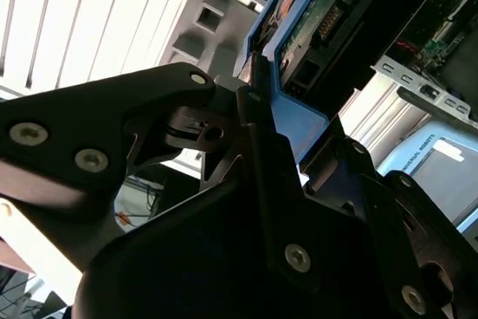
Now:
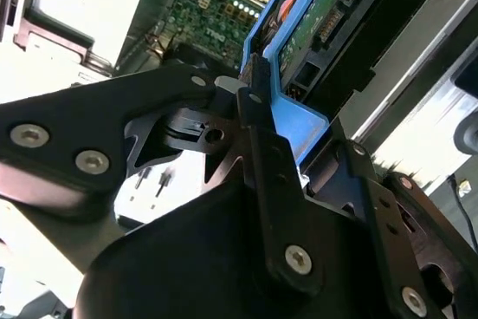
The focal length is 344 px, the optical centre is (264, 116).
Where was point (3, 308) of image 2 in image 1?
[29, 295]
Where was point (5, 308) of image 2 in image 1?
[31, 295]
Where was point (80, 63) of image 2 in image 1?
out of view
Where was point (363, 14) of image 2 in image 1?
moved
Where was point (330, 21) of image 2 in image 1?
moved
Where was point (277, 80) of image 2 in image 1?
moved
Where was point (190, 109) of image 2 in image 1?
moved
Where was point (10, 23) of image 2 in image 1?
out of view
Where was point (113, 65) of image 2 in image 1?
out of view
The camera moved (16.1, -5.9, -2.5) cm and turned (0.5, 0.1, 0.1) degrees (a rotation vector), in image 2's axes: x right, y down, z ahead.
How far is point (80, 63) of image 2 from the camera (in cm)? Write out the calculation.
Same point in image 1: out of view, so can't triangulate
Depth by eye ≈ 30.0 cm
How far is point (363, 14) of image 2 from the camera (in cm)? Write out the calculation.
Same point in image 1: it moved, so can't triangulate
Depth by eye ≈ 12.5 cm
